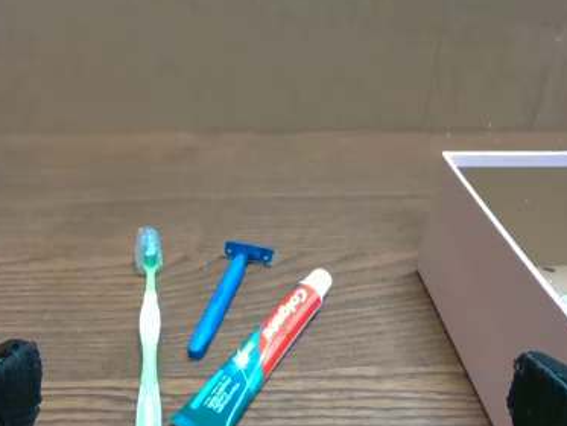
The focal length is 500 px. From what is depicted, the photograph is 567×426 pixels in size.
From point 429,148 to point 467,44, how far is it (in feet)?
0.416

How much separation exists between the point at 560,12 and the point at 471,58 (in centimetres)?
10.6

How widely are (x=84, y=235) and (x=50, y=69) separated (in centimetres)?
24.0

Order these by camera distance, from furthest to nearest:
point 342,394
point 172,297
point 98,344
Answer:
point 172,297 → point 98,344 → point 342,394

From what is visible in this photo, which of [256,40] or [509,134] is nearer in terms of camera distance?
[256,40]

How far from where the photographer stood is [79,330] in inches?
12.89

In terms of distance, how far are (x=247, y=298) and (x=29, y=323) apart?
149mm

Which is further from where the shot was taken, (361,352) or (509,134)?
(509,134)

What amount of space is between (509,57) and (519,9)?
54 millimetres

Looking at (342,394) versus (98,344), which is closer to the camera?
(342,394)

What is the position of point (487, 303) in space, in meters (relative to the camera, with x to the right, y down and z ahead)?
(0.112, 0.050, 0.275)

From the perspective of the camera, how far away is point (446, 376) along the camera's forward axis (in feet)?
1.011

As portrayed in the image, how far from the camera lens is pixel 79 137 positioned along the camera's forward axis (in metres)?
0.581

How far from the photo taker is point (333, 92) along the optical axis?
1.934 ft

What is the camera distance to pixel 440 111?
616mm

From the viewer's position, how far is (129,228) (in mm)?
429

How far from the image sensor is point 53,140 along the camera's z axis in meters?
0.575

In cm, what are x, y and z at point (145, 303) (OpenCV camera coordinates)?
(-9.5, 6.2, 34.0)

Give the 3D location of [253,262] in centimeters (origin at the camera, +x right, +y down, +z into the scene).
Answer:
(-2.4, 3.9, 39.6)

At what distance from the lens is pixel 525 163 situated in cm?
34.2

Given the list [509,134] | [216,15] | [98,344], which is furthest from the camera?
[509,134]

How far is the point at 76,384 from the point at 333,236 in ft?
0.752

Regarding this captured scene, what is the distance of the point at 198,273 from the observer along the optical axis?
383 mm
